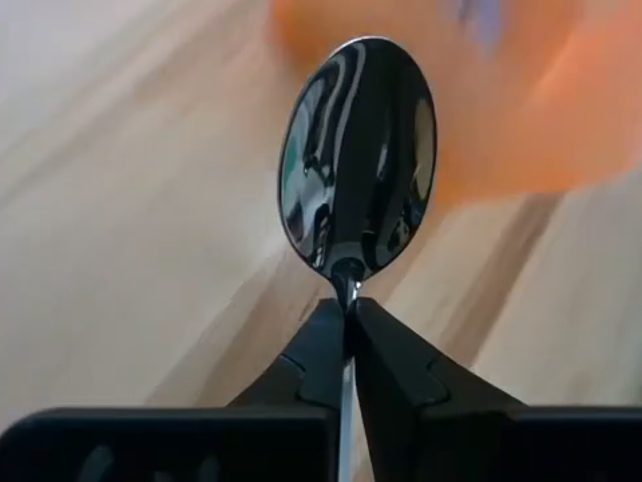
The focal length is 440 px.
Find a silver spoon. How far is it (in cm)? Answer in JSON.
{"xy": [357, 154], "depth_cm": 10.6}
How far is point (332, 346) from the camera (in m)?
0.077
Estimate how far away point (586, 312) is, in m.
0.196
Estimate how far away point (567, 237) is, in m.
0.201
